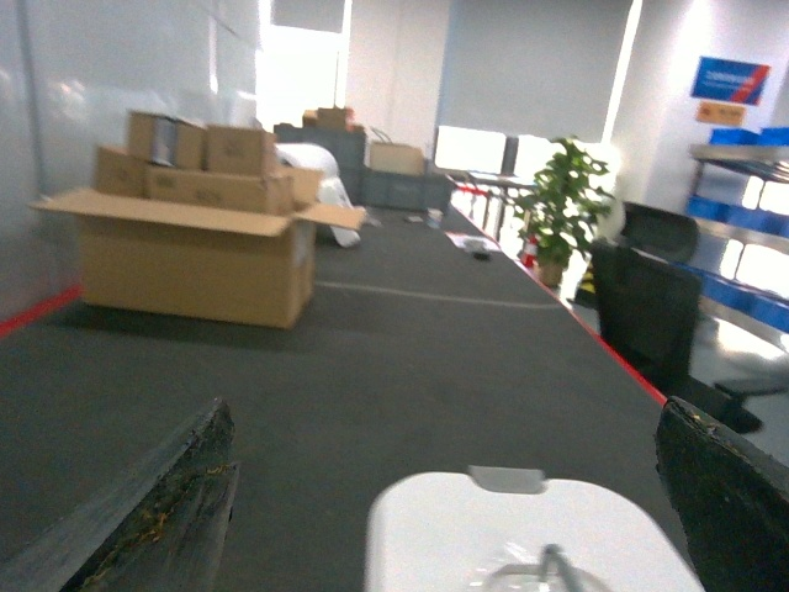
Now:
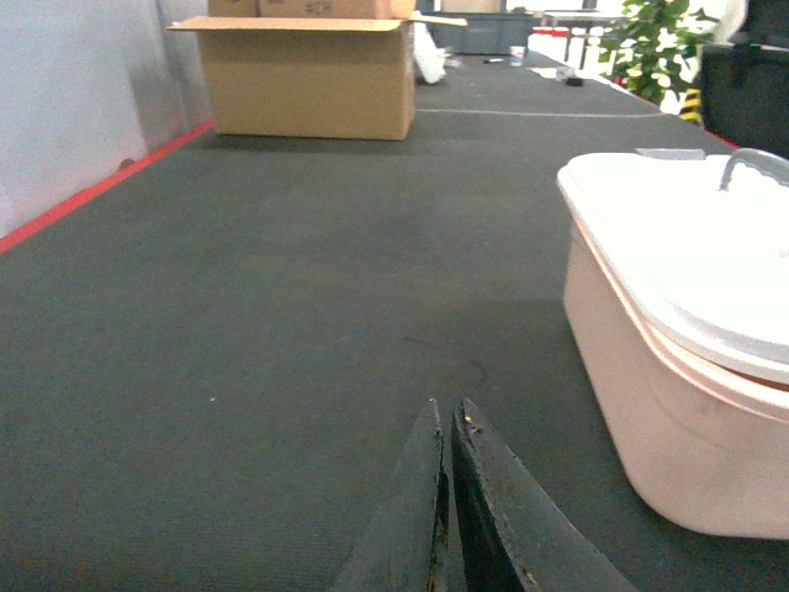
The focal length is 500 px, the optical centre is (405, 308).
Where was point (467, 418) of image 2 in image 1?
out of view
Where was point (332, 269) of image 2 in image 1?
hidden
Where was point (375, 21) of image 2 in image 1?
[262, 218]
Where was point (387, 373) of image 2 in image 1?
out of view
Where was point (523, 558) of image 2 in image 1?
on the gripper
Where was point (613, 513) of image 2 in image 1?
out of view
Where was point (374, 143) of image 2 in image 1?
[255, 332]
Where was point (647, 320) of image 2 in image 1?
out of view
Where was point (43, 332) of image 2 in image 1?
out of view
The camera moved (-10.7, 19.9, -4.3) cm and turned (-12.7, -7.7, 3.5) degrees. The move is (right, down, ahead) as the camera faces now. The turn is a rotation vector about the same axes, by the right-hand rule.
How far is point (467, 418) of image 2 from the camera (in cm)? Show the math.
In image 1: out of view, so can't triangulate
Depth ≈ 9.0 cm
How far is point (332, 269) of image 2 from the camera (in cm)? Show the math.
In image 1: hidden, so can't triangulate
Depth ≈ 62.7 cm
